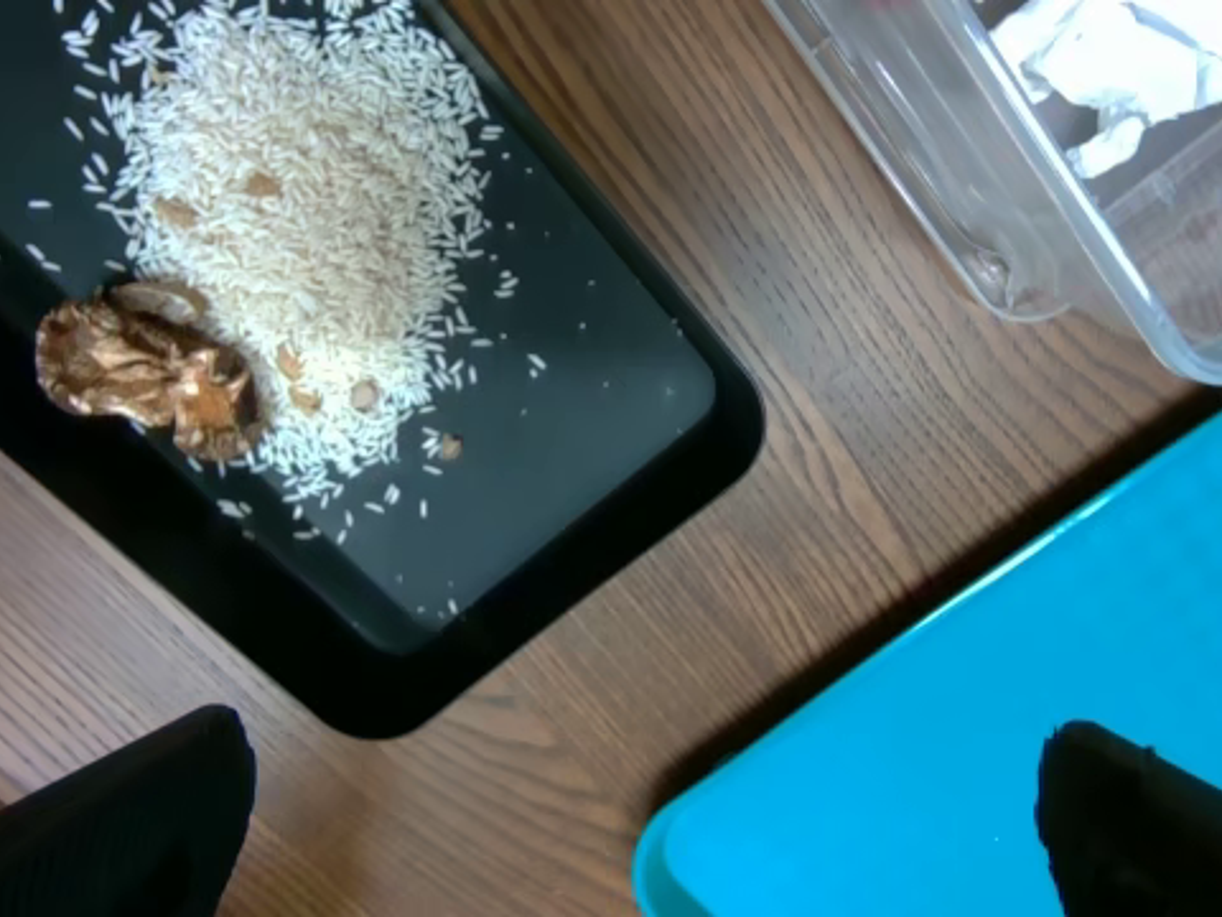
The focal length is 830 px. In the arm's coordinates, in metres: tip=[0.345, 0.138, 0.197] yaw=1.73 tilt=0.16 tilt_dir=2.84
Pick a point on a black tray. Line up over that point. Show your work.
Black tray: pixel (609, 444)
Going straight down, the gripper lands at: (607, 378)
Error right in the picture ~ 0.000 m
Error up in the picture ~ -0.024 m
Picture right, in the arm's axes = (cos(yaw), sin(yaw)) = (cos(1.73), sin(1.73)) = (-0.159, 0.987)
Picture up, in the arm's axes = (-sin(yaw), cos(yaw)) = (-0.987, -0.159)
Move = error right * picture right + error up * picture up = 0.000 * (-0.159, 0.987) + (-0.024) * (-0.987, -0.159) = (0.024, 0.004) m
New position = tip + move = (0.345, 0.138) + (0.024, 0.004) = (0.369, 0.142) m
Distance to move = sqrt(0.024**2 + 0.004**2) = 0.024 m
Lined up to begin with (within 0.02 m)? 0.024 >= 0.02, so no
